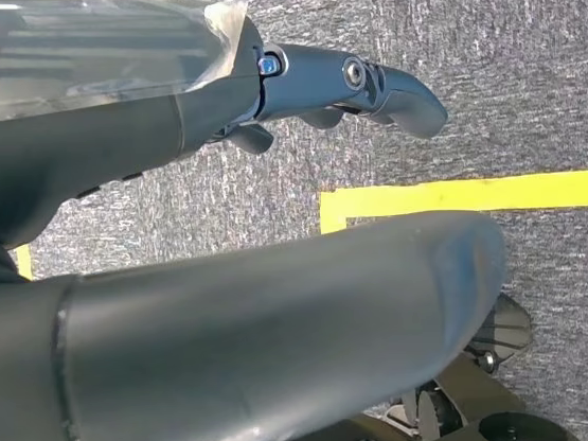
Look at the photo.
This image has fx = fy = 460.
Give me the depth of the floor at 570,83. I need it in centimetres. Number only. 48.7
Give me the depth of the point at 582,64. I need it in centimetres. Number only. 48.1
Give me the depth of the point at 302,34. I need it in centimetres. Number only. 62.5
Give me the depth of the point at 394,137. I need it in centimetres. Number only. 57.7
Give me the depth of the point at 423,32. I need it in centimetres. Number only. 55.5
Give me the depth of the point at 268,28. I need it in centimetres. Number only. 64.7
